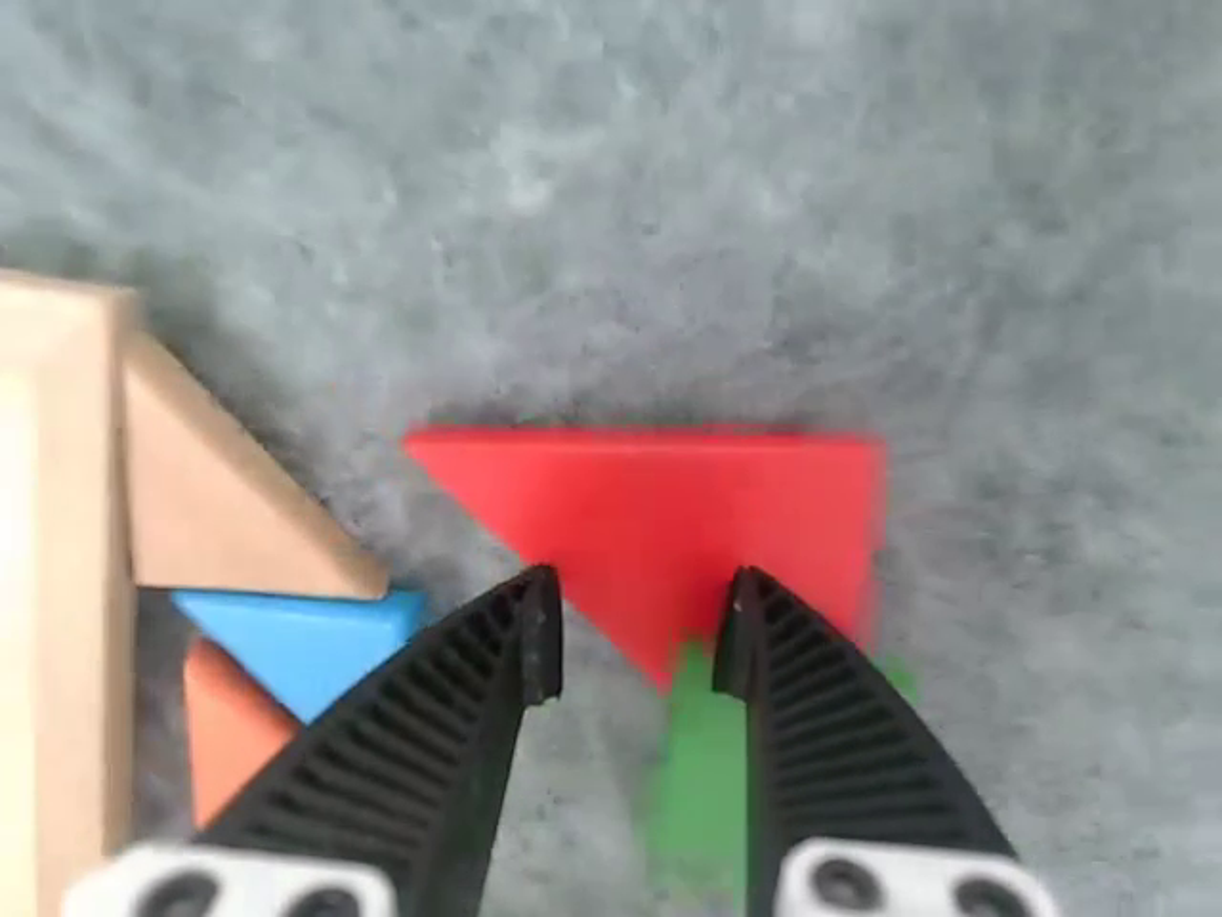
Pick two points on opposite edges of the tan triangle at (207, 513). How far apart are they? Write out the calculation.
True size ≈ 2.6 cm
Endpoints: (138, 581), (269, 453)
Apparent size = √((269 − 138)² + (581 − 453)²) = 183 px
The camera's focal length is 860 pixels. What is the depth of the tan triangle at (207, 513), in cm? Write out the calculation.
Depth = focal length × true size / apparent size = 860 × 2.6 / 183 = 12.2 cm
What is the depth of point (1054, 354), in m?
0.14
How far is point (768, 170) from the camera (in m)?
0.13
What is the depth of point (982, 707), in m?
0.15
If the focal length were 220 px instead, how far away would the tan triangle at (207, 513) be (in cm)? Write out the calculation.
Depth = focal length × true size / apparent size = 220 × 2.6 / 183 = 3.1 cm
